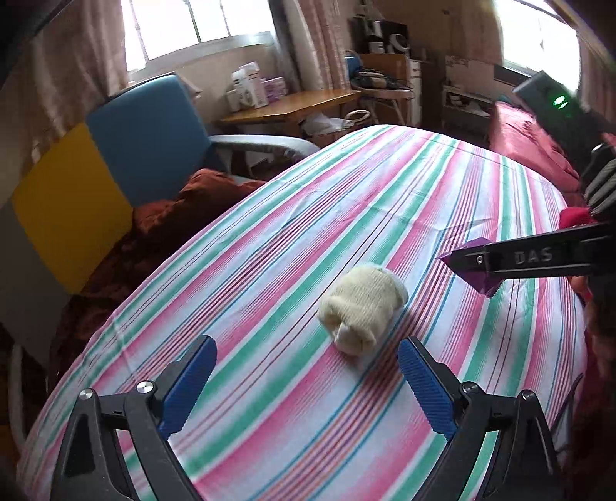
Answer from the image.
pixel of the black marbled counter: Not in frame.
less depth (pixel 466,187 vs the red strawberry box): No red strawberry box in view.
wooden desk pixel: 293,106
depth separation pixel 329,375 to pixel 112,196: 35.5 centimeters.
pixel 419,271 range from camera: 22.5 centimeters.
the striped bedsheet at 347,200 camera depth: 32.0 centimeters.
